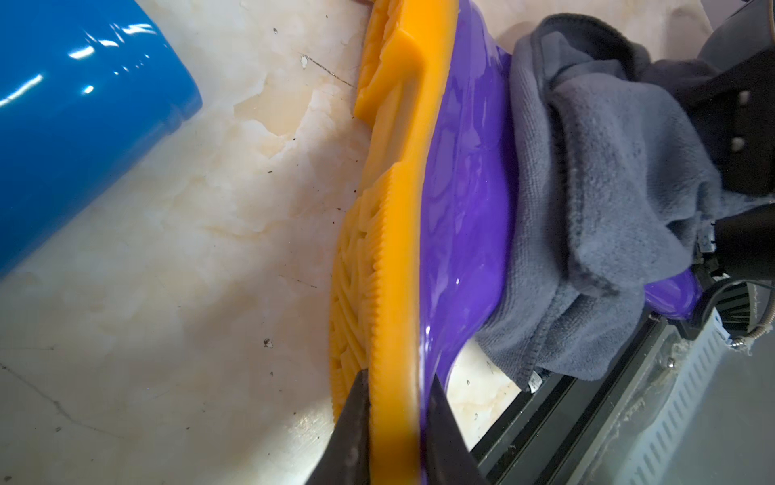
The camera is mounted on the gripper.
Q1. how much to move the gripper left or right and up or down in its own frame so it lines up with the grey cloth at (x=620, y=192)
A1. It's 4 inches to the right and 2 inches up in the gripper's frame.

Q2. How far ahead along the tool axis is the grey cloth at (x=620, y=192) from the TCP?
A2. It's 2 inches.

